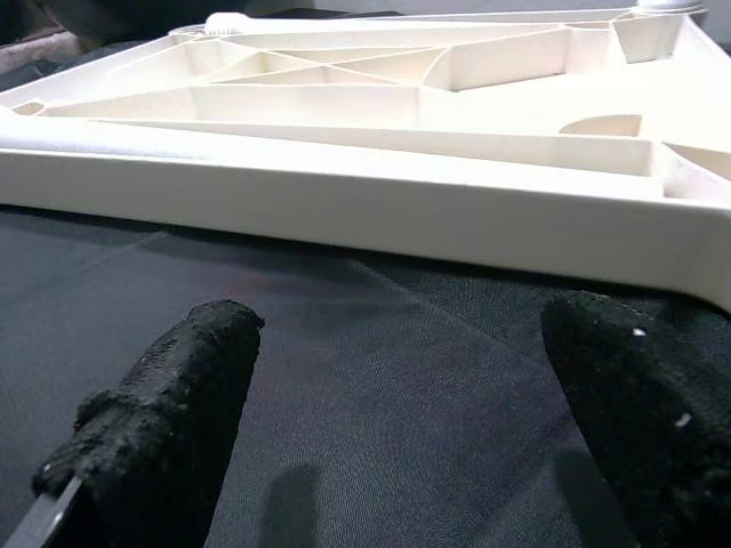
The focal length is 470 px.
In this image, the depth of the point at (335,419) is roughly 142 mm.
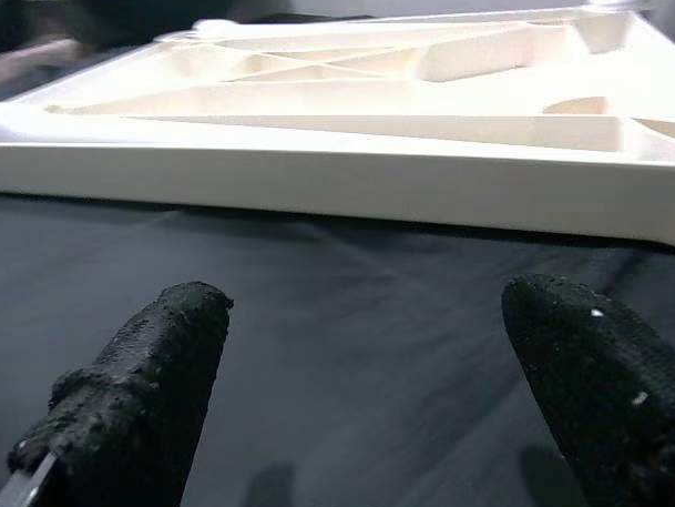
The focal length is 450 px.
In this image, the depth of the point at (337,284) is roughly 175 mm.
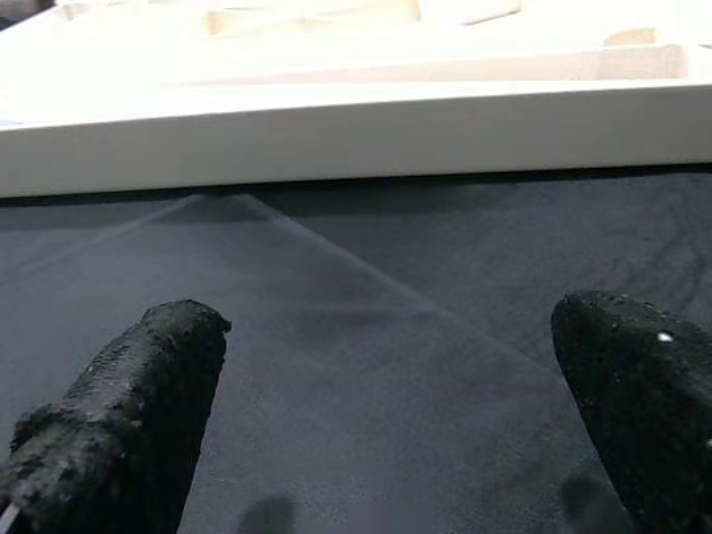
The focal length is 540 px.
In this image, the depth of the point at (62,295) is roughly 188 mm.
